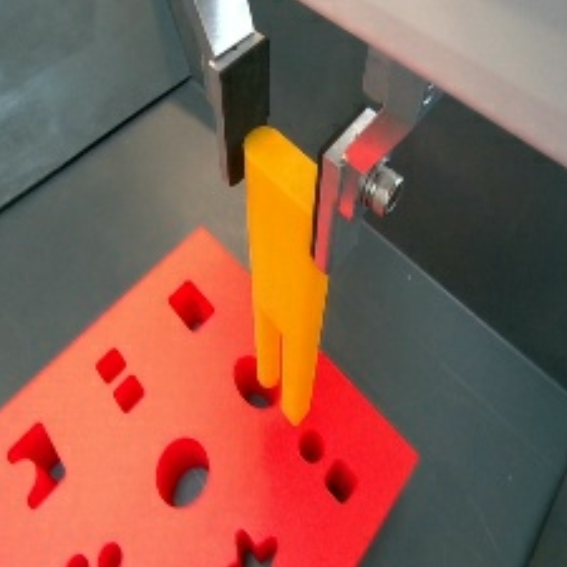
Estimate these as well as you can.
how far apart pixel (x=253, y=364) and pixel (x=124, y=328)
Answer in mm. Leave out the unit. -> 105
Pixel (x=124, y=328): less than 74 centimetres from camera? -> Yes.
